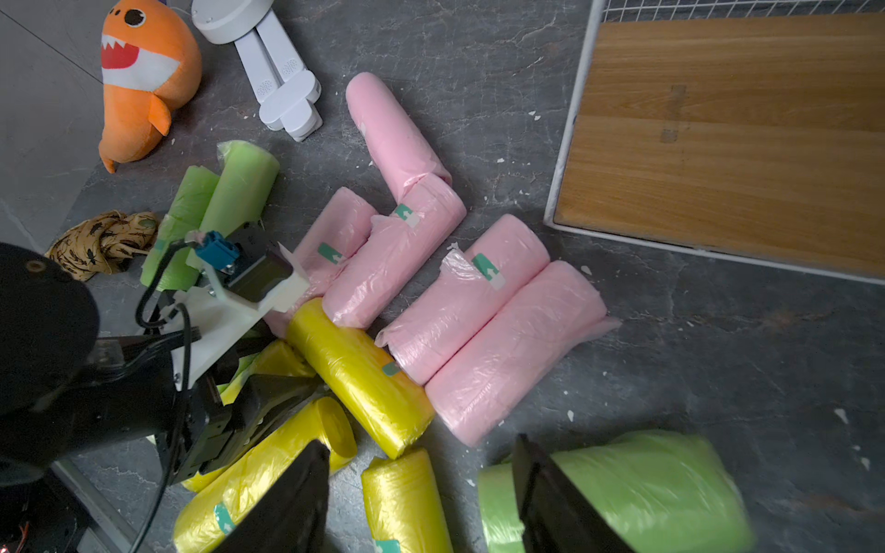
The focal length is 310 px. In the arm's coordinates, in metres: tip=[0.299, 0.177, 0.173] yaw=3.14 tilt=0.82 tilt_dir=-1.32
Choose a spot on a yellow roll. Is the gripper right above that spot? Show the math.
Yellow roll: at (385, 400)
Spot straight below the gripper: (474, 418)
Offset right in the picture ≈ -0.061 m
Offset up in the picture ≈ 0.010 m
Picture right, in the arm's axes = (cos(yaw), sin(yaw)) = (cos(3.14), sin(3.14)) = (-1.000, 0.002)
Picture up, in the arm's axes = (-sin(yaw), cos(yaw)) = (-0.002, -1.000)
Move = offset right × picture right + offset up × picture up = -0.061 × (-1.000, 0.002) + 0.010 × (-0.002, -1.000) = (0.061, -0.010) m
Goal = tip + move = (0.299, 0.177) + (0.061, -0.010) = (0.360, 0.167) m
Distance to move = √(0.061² + (-0.010)²) = 0.062 m
Lined up (within 0.02 m)? 0.062 ≥ 0.02, so no
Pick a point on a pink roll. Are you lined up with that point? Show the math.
Pink roll: at (551, 317)
Spot straight below the gripper: (474, 418)
Offset right in the picture ≈ 0.054 m
Offset up in the picture ≈ 0.059 m
Picture right, in the arm's axes = (cos(yaw), sin(yaw)) = (cos(3.14), sin(3.14)) = (-1.000, 0.002)
Picture up, in the arm's axes = (-sin(yaw), cos(yaw)) = (-0.002, -1.000)
Move = offset right × picture right + offset up × picture up = 0.054 × (-1.000, 0.002) + 0.059 × (-0.002, -1.000) = (-0.054, -0.059) m
Goal = tip + move = (0.299, 0.177) + (-0.054, -0.059) = (0.245, 0.118) m
Distance to move = √((-0.054)² + (-0.059)²) = 0.080 m
Lined up (within 0.02 m)? 0.080 ≥ 0.02, so no
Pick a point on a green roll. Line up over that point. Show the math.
Green roll: at (656, 482)
Spot straight below the gripper: (474, 418)
Offset right in the picture ≈ 0.100 m
Offset up in the picture ≈ -0.029 m
Picture right, in the arm's axes = (cos(yaw), sin(yaw)) = (cos(3.14), sin(3.14)) = (-1.000, 0.002)
Picture up, in the arm's axes = (-sin(yaw), cos(yaw)) = (-0.002, -1.000)
Move = offset right × picture right + offset up × picture up = 0.100 × (-1.000, 0.002) + (-0.029) × (-0.002, -1.000) = (-0.100, 0.029) m
Goal = tip + move = (0.299, 0.177) + (-0.100, 0.029) = (0.199, 0.206) m
Distance to move = √((-0.100)² + 0.029²) = 0.104 m
Lined up before moving (within 0.02 m)? 0.104 ≥ 0.02, so no
